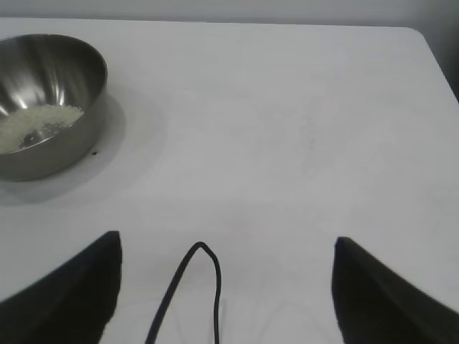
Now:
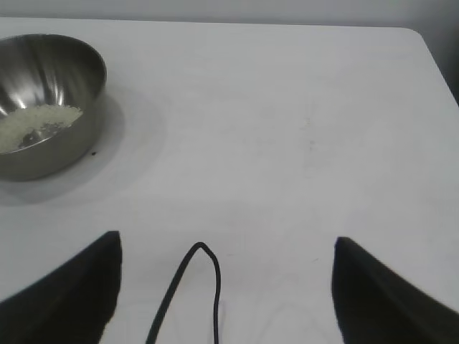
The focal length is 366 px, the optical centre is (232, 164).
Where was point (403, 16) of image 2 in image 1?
[404, 15]
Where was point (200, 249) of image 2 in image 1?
[200, 248]
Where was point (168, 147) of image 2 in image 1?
[169, 147]
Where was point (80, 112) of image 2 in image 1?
[81, 112]
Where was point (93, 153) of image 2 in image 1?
[94, 153]
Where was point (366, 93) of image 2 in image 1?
[366, 93]
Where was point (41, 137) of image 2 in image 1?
[42, 137]
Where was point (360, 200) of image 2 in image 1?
[360, 200]
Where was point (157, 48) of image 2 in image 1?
[158, 48]
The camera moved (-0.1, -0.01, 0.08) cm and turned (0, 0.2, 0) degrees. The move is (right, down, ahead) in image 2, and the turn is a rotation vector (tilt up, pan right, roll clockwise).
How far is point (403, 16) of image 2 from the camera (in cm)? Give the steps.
Match in image 1: (404, 15)
Lens distortion: small
With the camera's turn undone = (404, 15) rotated by (0, -0.2, 0) degrees = (402, 15)
Parallax in x = 402 - 403 = -1 px, too small to triangulate
Estimated depth ~ 64.3 cm
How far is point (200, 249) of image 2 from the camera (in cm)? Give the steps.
Match in image 1: (200, 248)
Lens distortion: small
With the camera's turn undone = (200, 248) rotated by (0, -0.2, 0) degrees = (199, 248)
Parallax in x = 199 - 200 = -1 px, too small to triangulate
Estimated depth ~ 35.5 cm
